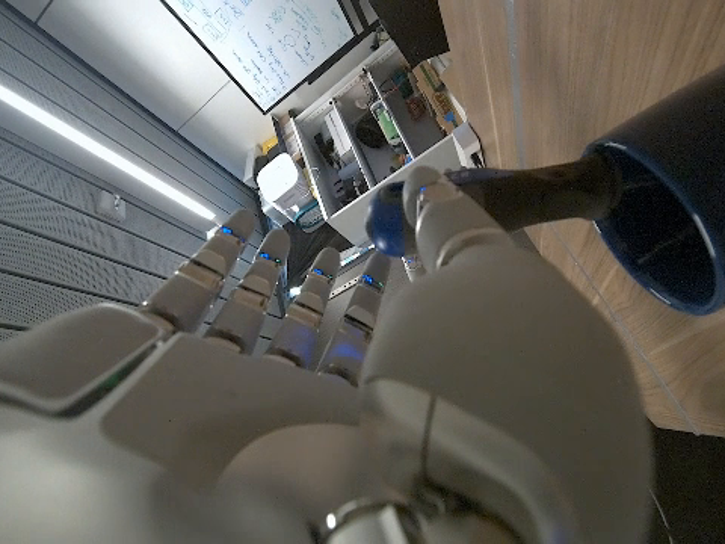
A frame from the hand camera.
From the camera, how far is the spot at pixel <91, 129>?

The camera is 173 centimetres from the spot at pixel <91, 129>.

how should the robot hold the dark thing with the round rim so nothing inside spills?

keep its open end facing up

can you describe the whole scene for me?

a pale robot hand with small blue lights on its fingers reaches out over a room seen at a tilt. a dark blue, cup-like object sits at the right by a wood-grain surface. behind the hand there's a cluttered set of open compartments, a whiteboard with writing, and a grey panelled wall with a long strip light.

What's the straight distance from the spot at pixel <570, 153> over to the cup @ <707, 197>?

About 38 centimetres.

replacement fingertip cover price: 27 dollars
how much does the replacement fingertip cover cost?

27 dollars

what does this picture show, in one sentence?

a close-up wrist view of a robot hand next to a dark blue cup-like object, with a whiteboard and cluttered storage in the background.

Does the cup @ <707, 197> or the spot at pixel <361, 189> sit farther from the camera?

That's the spot at pixel <361, 189>.

